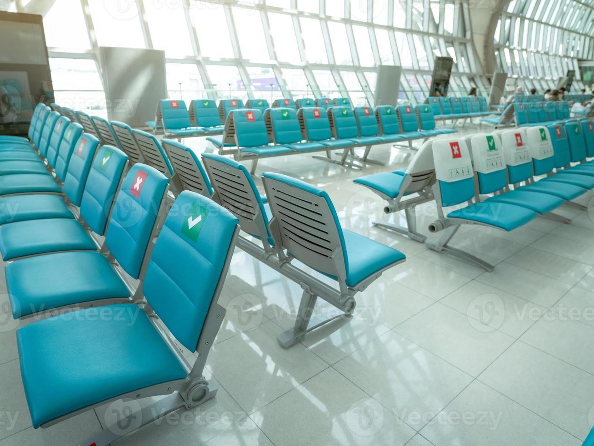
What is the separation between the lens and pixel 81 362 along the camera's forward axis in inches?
41.4

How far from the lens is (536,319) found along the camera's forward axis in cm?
216

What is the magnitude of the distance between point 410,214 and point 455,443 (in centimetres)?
202

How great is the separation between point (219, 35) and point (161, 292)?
9989 mm

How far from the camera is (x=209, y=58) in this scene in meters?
9.38

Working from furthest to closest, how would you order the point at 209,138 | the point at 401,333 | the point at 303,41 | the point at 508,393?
the point at 303,41, the point at 209,138, the point at 401,333, the point at 508,393

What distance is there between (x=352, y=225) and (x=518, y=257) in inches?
51.4

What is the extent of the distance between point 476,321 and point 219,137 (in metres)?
5.80

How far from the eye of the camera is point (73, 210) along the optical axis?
2.48m

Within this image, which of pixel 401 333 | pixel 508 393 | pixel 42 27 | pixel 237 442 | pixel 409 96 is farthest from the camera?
pixel 409 96

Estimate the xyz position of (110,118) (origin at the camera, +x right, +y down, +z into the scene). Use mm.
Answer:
(-3667, -2050, 7297)

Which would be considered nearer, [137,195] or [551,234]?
[137,195]

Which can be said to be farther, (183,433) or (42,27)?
(42,27)

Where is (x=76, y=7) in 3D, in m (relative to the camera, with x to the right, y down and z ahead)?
(-4.61, -4.48, 7.71)

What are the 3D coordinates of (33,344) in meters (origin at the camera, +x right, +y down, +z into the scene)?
(-0.80, 0.37, 1.12)

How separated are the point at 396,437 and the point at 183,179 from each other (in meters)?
2.05

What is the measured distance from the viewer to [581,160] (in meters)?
4.50

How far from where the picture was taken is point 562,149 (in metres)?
4.11

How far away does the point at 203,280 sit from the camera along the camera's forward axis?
106 centimetres

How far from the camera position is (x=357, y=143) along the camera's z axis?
5.23 m

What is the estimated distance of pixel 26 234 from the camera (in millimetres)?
1840

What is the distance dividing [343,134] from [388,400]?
435 cm

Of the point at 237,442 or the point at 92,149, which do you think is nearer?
the point at 237,442
